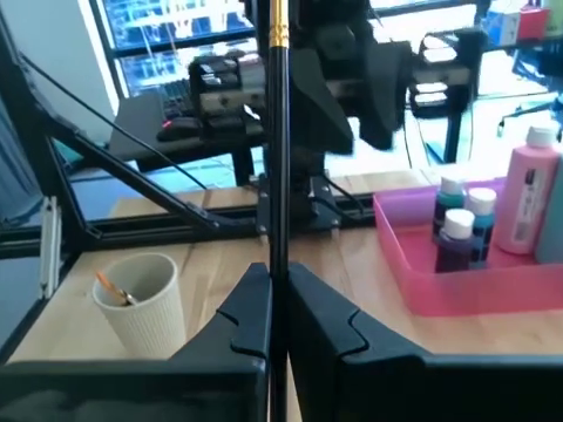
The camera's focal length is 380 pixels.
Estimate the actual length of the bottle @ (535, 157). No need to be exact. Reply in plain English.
0.16 m or so.
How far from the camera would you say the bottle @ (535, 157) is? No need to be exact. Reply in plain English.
I'd say 0.41 m.
